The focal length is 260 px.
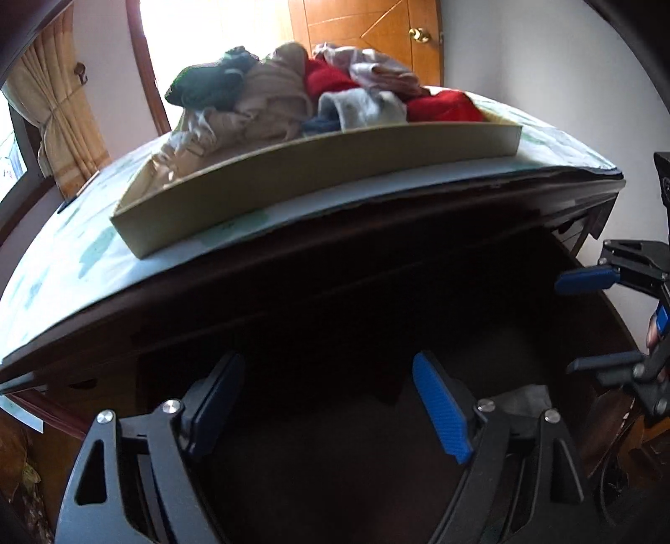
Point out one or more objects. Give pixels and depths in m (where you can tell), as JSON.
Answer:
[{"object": "shallow beige tray", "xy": [335, 167], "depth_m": 0.113}, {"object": "dark drawer", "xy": [335, 318]}]

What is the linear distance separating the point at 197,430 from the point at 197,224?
88 mm

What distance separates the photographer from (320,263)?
0.375 feet

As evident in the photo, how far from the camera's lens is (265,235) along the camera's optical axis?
102 mm

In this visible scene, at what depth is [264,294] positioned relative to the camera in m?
0.12

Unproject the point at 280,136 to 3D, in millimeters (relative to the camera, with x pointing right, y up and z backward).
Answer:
(-38, 121, -178)

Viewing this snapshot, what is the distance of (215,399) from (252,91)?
0.21 metres

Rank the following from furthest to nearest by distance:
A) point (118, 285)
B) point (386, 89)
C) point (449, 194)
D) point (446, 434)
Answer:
point (386, 89), point (449, 194), point (118, 285), point (446, 434)

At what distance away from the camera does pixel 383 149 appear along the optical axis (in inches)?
4.49

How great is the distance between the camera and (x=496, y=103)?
38.4 centimetres

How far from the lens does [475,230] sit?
0.443 ft

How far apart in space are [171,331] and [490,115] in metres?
0.29

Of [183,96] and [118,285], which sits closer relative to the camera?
[118,285]

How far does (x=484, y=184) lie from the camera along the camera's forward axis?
11.8cm

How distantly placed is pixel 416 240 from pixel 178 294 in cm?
11.6

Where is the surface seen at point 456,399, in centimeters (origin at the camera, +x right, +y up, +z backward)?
(4.3, -3.8, -7.1)

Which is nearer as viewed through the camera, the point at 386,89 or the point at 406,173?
the point at 406,173

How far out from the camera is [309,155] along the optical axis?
104 mm
